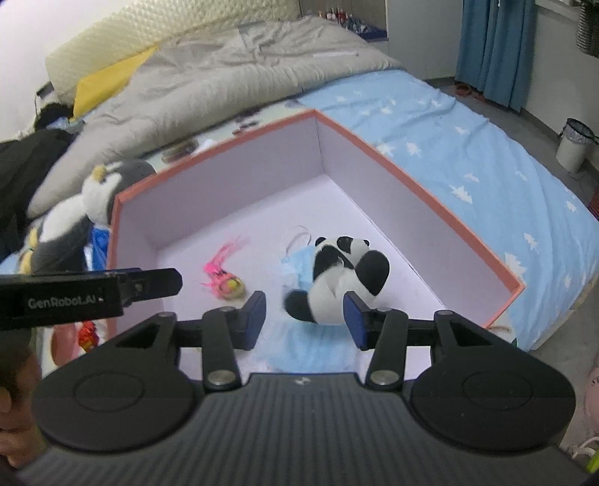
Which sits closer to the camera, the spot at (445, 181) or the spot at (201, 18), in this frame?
The spot at (445, 181)
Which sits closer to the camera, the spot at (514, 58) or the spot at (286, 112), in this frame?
The spot at (286, 112)
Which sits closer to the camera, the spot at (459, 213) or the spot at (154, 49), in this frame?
The spot at (459, 213)
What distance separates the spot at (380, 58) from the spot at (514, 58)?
141.6 centimeters
